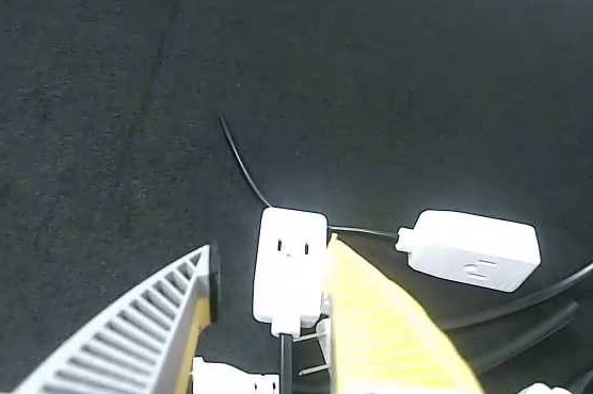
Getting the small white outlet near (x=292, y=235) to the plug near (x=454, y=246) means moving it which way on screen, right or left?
right
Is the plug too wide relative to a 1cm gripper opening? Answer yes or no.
yes
